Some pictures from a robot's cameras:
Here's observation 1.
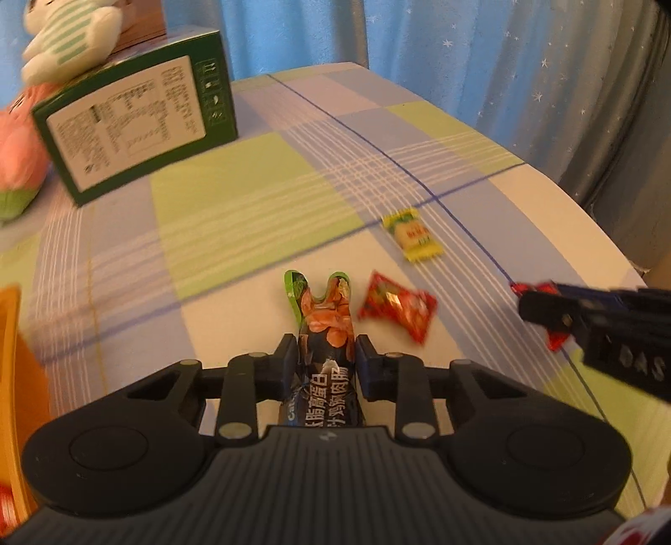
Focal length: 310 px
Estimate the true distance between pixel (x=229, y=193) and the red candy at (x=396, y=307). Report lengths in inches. 6.8
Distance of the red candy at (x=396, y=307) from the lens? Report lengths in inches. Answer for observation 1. 7.1
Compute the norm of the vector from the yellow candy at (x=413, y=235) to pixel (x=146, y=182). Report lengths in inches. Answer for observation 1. 10.3
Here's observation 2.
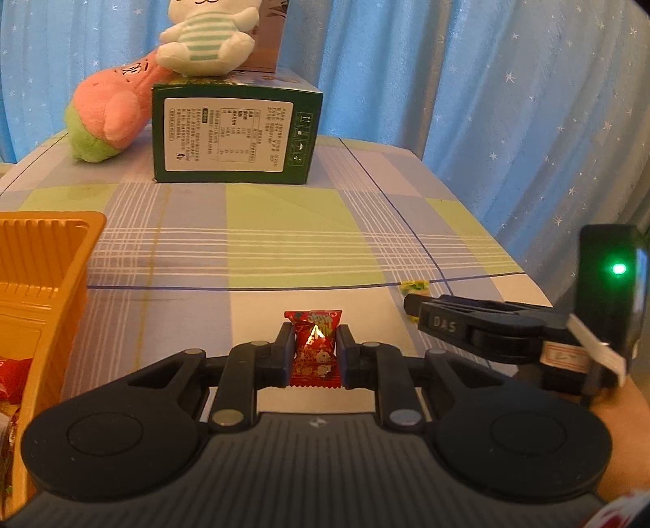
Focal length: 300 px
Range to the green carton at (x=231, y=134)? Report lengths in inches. 12.9
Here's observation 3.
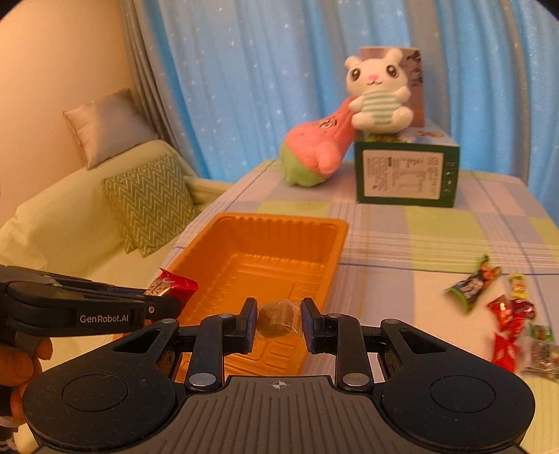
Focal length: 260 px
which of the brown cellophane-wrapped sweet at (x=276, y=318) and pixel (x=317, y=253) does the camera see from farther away pixel (x=317, y=253)
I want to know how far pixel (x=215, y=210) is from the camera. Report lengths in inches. 22.6
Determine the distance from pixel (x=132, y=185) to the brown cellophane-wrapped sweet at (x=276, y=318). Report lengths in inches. 45.1
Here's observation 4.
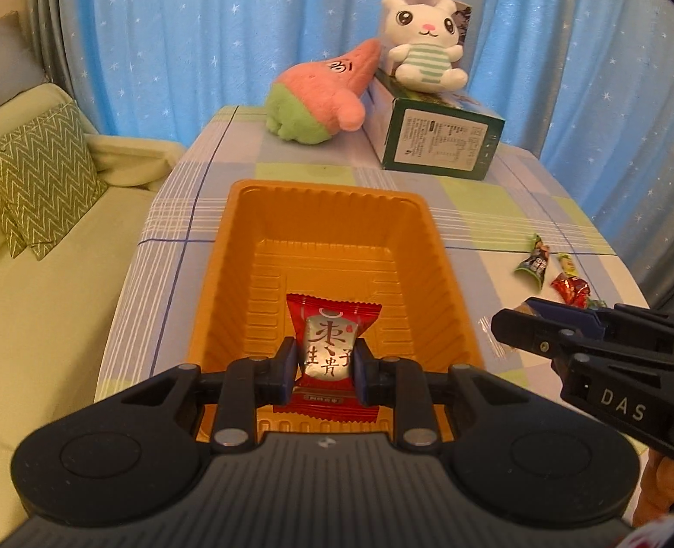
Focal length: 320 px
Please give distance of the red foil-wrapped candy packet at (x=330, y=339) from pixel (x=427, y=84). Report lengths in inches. 17.5
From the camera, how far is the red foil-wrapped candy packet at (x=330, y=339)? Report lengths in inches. 5.8
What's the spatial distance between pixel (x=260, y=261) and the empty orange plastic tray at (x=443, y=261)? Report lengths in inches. 7.5
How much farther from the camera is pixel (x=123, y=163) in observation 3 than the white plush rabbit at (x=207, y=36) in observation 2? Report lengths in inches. 32.5
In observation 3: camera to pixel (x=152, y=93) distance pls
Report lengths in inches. 46.3
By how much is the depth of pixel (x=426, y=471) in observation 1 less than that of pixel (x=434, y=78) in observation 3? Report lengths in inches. 17.1
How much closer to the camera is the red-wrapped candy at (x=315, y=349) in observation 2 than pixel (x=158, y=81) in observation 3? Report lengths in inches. 38.3
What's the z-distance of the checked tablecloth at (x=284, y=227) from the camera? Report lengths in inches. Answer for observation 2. 12.7
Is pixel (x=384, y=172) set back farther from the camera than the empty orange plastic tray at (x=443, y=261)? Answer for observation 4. yes
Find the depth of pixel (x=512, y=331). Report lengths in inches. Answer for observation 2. 5.2
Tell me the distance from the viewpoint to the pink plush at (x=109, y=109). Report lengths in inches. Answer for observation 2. 11.7
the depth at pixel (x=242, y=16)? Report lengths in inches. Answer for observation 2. 10.6
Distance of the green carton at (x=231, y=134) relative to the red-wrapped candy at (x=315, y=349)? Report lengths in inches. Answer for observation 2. 11.3
